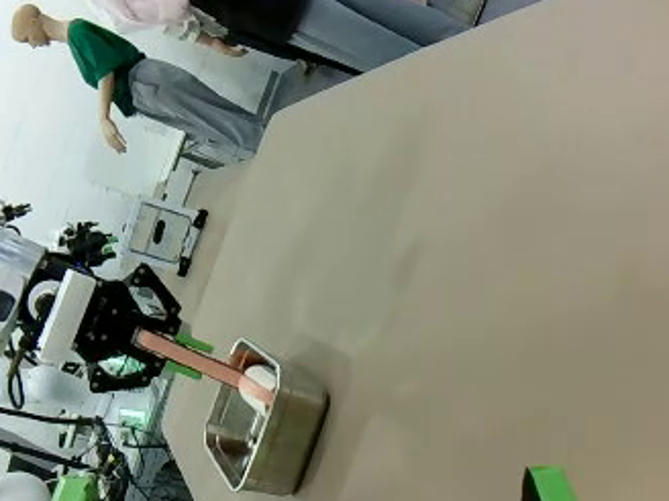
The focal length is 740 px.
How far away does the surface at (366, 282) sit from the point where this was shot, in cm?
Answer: I'd estimate 68.7 centimeters.
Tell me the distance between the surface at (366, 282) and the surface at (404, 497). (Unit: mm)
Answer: Roughly 240 millimeters in a straight line.
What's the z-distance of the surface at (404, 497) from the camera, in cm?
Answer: 49.6 centimeters from the camera.
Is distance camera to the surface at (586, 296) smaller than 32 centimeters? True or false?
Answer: false
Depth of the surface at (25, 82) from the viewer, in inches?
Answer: Roughly 180.7 inches.
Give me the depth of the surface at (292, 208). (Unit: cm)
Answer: The depth is 99.2 centimeters.
